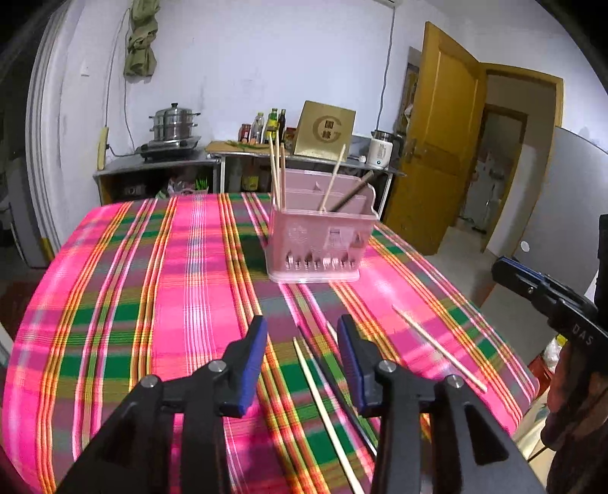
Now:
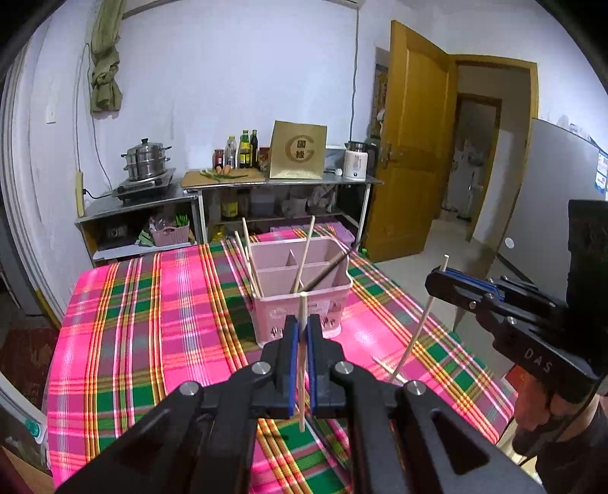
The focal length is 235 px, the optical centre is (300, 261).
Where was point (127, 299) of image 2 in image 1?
[135, 229]
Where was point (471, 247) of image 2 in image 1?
[484, 258]
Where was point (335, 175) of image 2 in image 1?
[359, 162]
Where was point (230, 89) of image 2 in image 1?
[263, 68]
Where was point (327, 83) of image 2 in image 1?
[359, 75]
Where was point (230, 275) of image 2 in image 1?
[247, 218]
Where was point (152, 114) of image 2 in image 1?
[184, 83]
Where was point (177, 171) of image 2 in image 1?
[202, 139]
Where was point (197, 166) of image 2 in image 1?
[223, 138]
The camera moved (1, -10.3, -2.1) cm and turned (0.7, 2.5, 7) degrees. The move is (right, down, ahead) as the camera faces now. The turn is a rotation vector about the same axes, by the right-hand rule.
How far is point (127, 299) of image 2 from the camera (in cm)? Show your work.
Same point in image 1: (135, 229)
Lens distortion: too large to triangulate
Estimated depth ≈ 39.9 cm
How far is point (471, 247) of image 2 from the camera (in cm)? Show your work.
Same point in image 1: (484, 258)
Lens distortion: too large to triangulate
Estimated depth ≈ 240.1 cm
